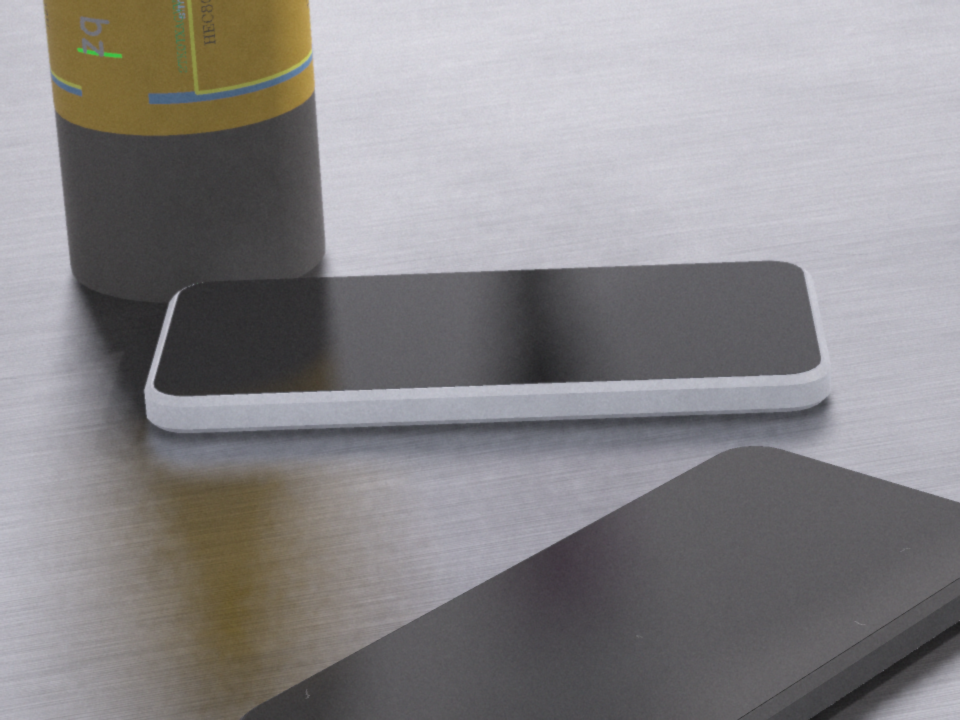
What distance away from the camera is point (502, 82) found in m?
0.88

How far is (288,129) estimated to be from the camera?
0.74 metres

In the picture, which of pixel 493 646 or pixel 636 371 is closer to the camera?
pixel 493 646

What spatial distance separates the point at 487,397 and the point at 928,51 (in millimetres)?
268

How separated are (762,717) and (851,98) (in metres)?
0.34

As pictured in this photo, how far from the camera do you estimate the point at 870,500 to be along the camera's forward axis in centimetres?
60.9

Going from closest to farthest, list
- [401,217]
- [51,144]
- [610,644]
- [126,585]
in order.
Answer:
[610,644] < [126,585] < [401,217] < [51,144]

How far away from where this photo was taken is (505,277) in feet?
2.38

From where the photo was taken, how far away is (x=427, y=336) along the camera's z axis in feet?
2.28

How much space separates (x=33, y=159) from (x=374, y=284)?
152mm

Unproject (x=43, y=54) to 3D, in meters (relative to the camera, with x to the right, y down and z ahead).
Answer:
(-0.123, -0.086, 0.925)

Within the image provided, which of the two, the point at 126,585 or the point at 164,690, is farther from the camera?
the point at 126,585

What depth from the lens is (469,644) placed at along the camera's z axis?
563mm

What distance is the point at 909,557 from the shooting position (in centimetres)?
58.6

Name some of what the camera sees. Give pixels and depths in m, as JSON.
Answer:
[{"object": "phone", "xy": [489, 347], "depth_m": 0.687}]

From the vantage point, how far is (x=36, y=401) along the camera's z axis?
69.3 centimetres

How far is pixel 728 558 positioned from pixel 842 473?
0.04 m

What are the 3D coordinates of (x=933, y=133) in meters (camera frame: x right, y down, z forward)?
(0.114, -0.057, 0.825)
